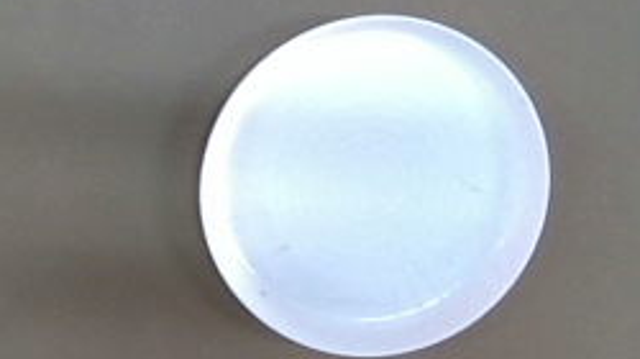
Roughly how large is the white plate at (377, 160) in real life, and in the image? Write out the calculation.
Real size ≈ 18.5 cm
Edge pixels: (200, 185), (549, 185)
Apparent size = 549 - 200 = 349 px
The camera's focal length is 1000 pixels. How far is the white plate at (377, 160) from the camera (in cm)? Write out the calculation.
Depth = focal length × real size / apparent size = 1000 × 18.5 / 349 = 53.0 cm
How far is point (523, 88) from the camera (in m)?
0.531
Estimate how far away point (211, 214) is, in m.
0.528
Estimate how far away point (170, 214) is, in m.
0.540
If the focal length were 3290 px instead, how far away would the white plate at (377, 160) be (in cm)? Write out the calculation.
Depth = focal length × real size / apparent size = 3290 × 18.5 / 349 = 174.4 cm
